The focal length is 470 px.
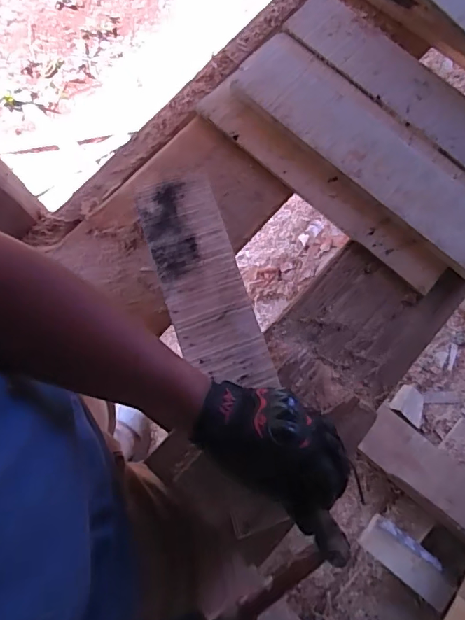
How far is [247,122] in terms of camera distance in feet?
1.925

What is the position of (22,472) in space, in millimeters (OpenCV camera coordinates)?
(-139, 104, 333)

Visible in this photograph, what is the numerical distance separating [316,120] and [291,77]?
0.074 m

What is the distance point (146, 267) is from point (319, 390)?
251 mm

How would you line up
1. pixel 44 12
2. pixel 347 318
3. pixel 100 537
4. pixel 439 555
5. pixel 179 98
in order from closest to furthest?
pixel 100 537 → pixel 347 318 → pixel 179 98 → pixel 439 555 → pixel 44 12

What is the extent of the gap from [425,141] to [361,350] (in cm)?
29.6

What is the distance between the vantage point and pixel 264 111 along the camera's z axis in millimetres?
579

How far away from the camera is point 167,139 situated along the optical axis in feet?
2.038

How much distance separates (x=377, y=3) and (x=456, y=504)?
1.042m

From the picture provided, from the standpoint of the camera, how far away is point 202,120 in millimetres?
599

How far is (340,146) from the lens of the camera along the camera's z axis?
1.862 feet

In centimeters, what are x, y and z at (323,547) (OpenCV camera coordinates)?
(6.6, 16.5, 35.3)

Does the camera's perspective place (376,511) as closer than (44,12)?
Yes

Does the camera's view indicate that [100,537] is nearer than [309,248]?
Yes

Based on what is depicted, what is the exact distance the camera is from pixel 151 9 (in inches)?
85.81

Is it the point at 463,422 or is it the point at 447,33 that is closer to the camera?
the point at 447,33

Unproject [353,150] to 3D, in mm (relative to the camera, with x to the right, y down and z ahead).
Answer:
(155, -207, 568)

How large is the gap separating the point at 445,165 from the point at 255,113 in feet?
0.862

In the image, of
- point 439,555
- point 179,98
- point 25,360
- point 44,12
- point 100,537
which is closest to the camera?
point 25,360

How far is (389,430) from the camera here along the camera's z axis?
3.738ft

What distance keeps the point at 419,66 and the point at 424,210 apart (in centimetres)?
22.4

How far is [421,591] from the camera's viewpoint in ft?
3.658

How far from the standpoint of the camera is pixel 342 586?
1.135 meters
